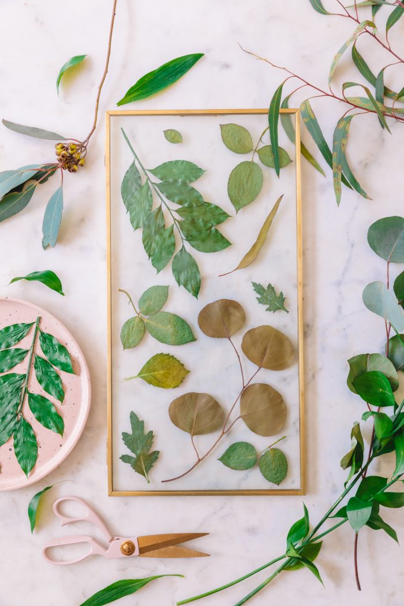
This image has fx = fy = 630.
Distance of the gold picture frame @ (299, 311) from the lens, in inches? -> 26.0 inches
Is the round eucalyptus leaf @ (196, 413) out past 11 inches from the camera? True or false? -> true
Please tell me the depth of the point at (38, 19) as seen from the camera. Answer in inches. -> 26.4 inches
For this image, determine the depth of the pressed leaf @ (160, 78). Answer in inches. -> 25.9 inches
distance camera the green pressed leaf @ (274, 124)
Answer in inches. -> 24.3 inches
How much distance separates the camera from the pink scissor handle @ (83, 518), in inches? -> 26.1 inches
the camera and the scissors less than 40 inches apart? True or false? -> true
The point at (98, 362) — depth, in inches? -> 26.5 inches
